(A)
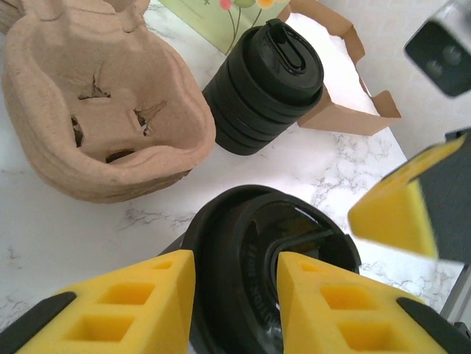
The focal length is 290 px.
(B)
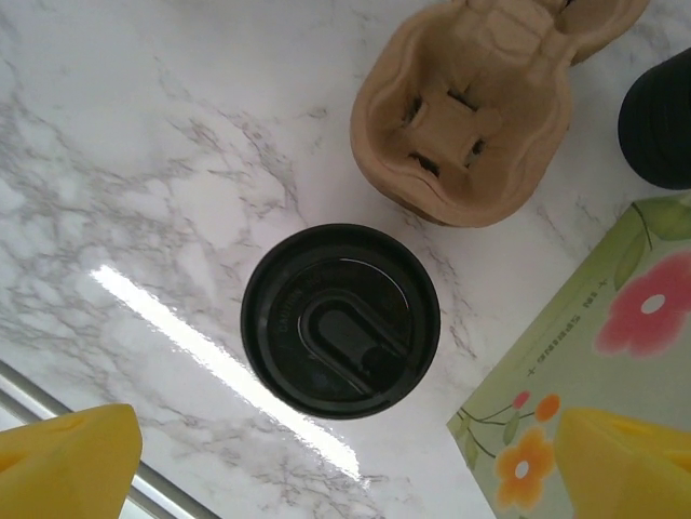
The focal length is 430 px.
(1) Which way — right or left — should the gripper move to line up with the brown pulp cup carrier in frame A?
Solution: left
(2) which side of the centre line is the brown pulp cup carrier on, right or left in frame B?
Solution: right
